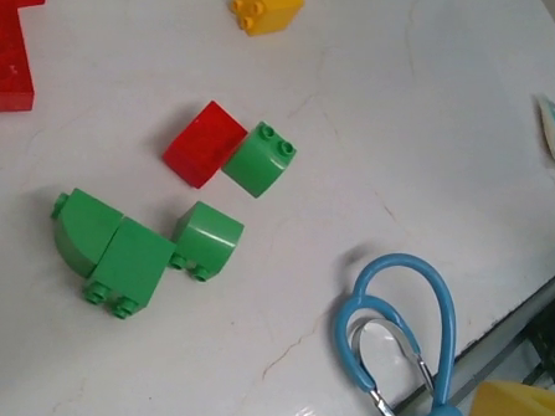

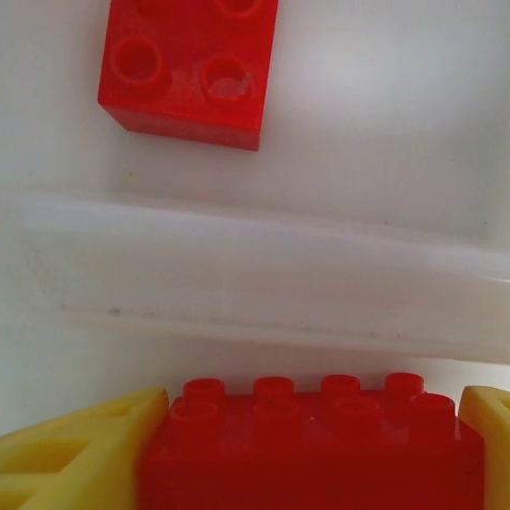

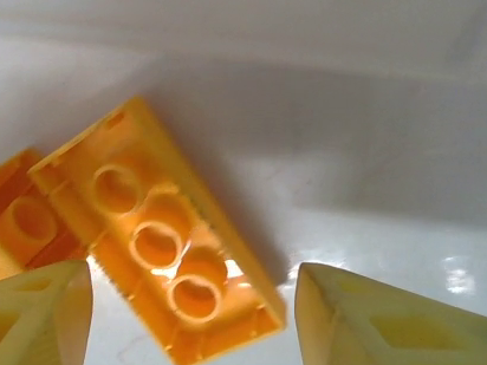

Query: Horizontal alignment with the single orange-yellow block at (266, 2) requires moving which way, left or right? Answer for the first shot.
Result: right
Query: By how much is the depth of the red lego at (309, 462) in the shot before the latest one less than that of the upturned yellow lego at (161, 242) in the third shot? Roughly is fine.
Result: 0.04 meters
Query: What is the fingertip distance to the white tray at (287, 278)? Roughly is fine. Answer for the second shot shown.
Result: 0.03 meters
